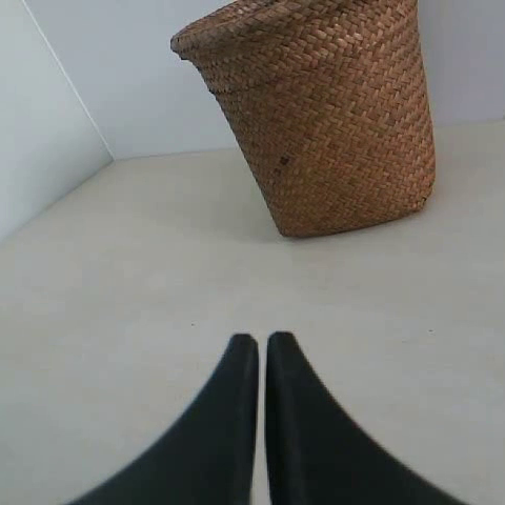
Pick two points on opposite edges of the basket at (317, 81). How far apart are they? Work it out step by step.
Physical span ≈ 19.7 cm
Edge pixels: (230, 123), (427, 99)
Span in the image = sqrt((427 - 230)^2 + (123 - 99)^2) = 198 px
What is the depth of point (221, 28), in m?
0.430
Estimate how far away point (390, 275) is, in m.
0.474
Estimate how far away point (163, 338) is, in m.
0.526
